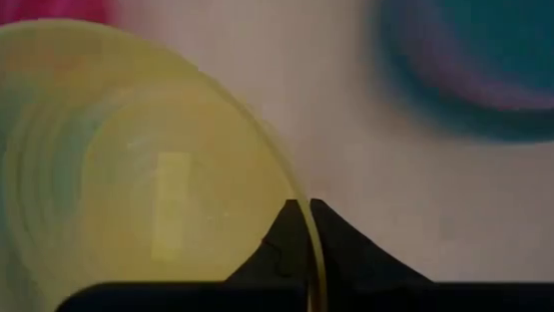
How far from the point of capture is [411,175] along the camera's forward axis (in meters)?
0.26

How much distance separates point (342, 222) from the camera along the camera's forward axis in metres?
0.09

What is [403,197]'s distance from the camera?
26.2 centimetres

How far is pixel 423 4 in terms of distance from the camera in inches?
10.20

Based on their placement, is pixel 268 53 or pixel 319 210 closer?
pixel 319 210

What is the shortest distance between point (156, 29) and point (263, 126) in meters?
0.13

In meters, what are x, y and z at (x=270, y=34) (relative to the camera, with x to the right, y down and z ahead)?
(-0.005, -0.101, 0.272)

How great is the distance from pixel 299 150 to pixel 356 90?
68mm

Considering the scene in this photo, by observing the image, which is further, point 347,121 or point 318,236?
point 347,121

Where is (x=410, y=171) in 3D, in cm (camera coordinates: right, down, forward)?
(10.8, 1.2, 26.1)

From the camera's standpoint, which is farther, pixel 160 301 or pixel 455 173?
pixel 455 173

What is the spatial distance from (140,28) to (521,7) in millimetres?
311

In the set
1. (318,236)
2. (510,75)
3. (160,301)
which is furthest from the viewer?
(510,75)

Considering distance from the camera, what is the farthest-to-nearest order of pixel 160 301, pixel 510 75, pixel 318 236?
pixel 510 75 → pixel 318 236 → pixel 160 301

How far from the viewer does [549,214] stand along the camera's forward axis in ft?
0.82

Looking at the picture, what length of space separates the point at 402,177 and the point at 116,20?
27.9 centimetres

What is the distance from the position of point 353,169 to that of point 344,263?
20.6cm

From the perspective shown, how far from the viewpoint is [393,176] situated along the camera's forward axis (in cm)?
26.3

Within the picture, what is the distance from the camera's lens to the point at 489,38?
0.825 feet

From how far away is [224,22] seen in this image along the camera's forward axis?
0.28 m

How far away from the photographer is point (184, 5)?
279 millimetres

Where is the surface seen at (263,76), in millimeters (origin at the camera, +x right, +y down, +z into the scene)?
(-11, -66, 273)

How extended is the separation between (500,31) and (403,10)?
0.251 feet
